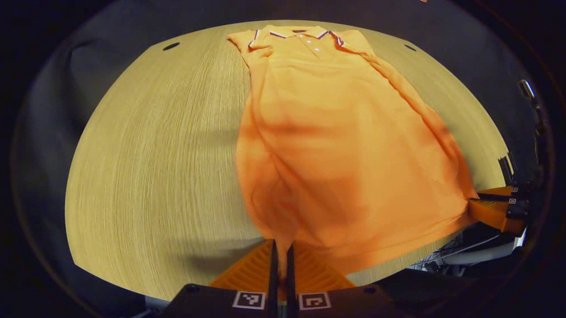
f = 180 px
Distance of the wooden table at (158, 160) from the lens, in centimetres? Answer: 17.0
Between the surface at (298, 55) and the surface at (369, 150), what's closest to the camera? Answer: surface at (369, 150)
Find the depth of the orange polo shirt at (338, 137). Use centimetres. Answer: 18.1
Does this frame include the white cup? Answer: no
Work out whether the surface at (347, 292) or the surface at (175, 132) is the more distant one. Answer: surface at (175, 132)
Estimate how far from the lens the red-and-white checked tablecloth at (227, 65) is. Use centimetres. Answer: red-and-white checked tablecloth not found
